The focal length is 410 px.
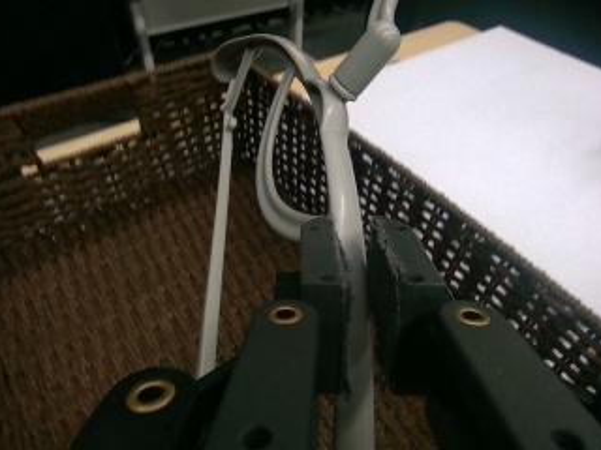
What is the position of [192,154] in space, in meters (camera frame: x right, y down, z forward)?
(-0.107, -0.070, 0.410)

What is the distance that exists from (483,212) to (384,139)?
14.9 cm

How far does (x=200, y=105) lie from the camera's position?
15.15 inches

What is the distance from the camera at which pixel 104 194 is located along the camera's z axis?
37.5 centimetres

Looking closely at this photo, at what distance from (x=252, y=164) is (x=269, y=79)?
0.105 metres

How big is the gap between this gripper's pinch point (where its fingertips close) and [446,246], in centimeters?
16.2

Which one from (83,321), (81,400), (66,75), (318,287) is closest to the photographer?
(318,287)

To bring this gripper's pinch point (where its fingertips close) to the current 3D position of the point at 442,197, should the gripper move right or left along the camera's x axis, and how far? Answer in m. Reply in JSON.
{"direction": "right", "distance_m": 0.073}

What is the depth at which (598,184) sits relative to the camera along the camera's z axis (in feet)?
1.479

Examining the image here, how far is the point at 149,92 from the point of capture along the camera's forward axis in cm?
34.8

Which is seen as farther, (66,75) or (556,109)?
(66,75)

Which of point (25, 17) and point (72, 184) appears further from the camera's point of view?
point (25, 17)

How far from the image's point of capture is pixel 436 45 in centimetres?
72.5

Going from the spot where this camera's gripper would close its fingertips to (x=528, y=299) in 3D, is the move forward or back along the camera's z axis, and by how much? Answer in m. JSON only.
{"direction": "forward", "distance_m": 0.104}

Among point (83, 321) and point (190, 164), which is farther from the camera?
point (190, 164)

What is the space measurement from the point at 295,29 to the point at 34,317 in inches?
76.64

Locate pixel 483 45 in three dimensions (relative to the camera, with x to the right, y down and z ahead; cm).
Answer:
(31.6, -30.9, 68.6)

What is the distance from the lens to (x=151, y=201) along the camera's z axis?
40.0cm

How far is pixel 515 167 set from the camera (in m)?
0.466

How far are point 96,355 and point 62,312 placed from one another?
50 mm

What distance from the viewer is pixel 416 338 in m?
0.075

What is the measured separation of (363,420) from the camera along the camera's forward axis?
0.270 ft

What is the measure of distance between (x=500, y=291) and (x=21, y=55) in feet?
5.357

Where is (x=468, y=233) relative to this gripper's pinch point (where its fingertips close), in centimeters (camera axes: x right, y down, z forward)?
(8.5, -0.3, 12.4)

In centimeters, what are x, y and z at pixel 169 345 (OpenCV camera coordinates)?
(-9.6, 9.0, 30.5)

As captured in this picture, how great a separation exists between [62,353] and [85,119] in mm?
179

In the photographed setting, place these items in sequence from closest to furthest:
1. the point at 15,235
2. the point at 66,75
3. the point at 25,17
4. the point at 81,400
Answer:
the point at 81,400
the point at 15,235
the point at 25,17
the point at 66,75
